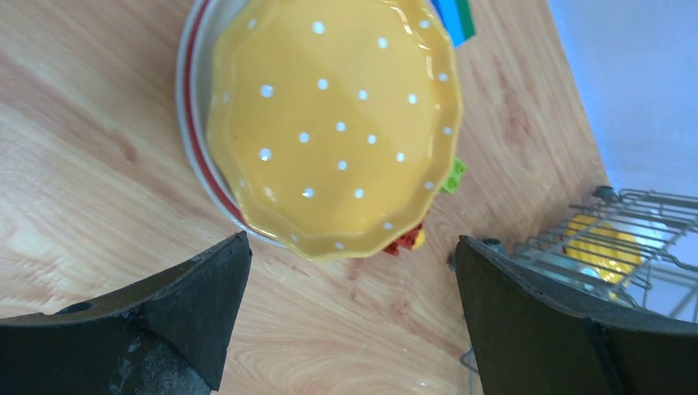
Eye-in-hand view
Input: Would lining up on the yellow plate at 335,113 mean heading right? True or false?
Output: false
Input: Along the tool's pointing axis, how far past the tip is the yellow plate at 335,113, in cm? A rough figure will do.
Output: ~12 centimetres
